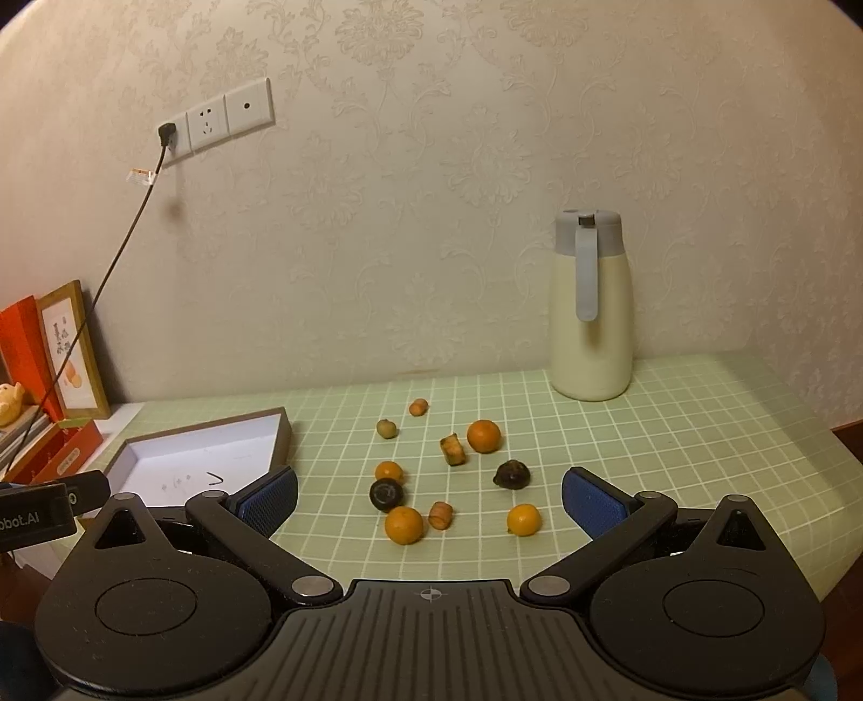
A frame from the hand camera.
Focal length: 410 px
Find the true width of the smoother orange near column 403, row 527.
3.8 cm

Which is nearer to us in this shot, the smoother orange near column 403, row 527 or the cream thermos jug near column 591, row 332?
the smoother orange

Length of the straight line joining the cream thermos jug near column 591, row 332 and the smoother orange near column 403, row 527?
34.7 cm

